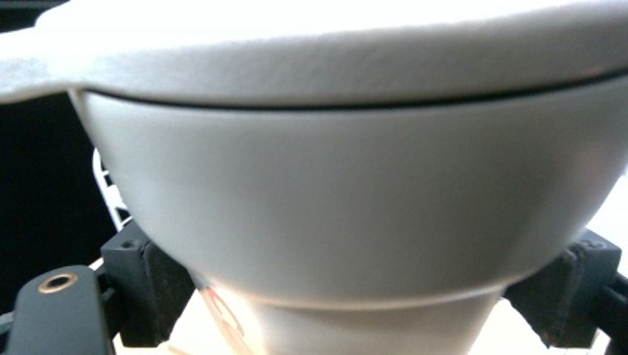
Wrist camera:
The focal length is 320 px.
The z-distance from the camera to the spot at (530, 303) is 7.6 cm.
